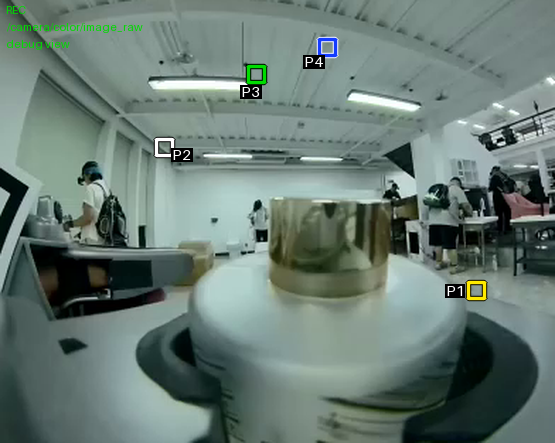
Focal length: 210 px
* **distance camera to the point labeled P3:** 2.30 m
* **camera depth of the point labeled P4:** 1.72 m
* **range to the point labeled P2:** 4.54 m
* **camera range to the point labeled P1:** 1.77 m
